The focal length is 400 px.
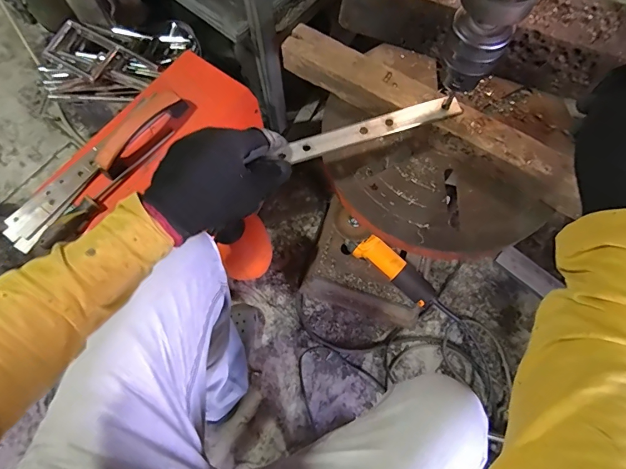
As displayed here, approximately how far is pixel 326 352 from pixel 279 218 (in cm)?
38.4

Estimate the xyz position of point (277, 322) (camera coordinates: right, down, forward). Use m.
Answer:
(-0.091, 0.223, 1.031)

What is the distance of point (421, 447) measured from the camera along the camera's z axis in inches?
18.63

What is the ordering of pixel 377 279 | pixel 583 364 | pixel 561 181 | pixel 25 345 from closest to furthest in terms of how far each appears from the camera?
pixel 583 364
pixel 25 345
pixel 561 181
pixel 377 279

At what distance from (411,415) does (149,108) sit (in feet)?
2.26

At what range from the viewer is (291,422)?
0.95 metres

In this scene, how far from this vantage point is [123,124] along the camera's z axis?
2.463ft

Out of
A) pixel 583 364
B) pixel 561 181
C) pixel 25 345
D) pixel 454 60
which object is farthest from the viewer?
pixel 561 181

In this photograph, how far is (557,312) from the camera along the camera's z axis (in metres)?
0.32

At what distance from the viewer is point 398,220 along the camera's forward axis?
475 millimetres

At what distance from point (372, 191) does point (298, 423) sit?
68.6cm

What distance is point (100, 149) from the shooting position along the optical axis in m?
0.77

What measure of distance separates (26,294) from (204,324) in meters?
0.26

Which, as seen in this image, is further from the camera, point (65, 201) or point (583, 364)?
point (65, 201)

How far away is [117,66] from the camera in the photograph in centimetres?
99.6

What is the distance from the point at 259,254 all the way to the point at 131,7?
0.75 metres

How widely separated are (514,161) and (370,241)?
1.577 ft

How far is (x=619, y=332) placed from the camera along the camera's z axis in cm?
26.5

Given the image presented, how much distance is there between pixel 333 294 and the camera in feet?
3.28

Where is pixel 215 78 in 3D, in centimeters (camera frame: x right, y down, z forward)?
(-19.1, -30.7, 79.6)

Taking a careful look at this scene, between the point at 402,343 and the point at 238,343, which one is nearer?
the point at 238,343

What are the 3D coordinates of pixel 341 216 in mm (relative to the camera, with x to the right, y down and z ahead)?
(62, -39, 892)

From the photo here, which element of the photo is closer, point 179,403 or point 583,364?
point 583,364
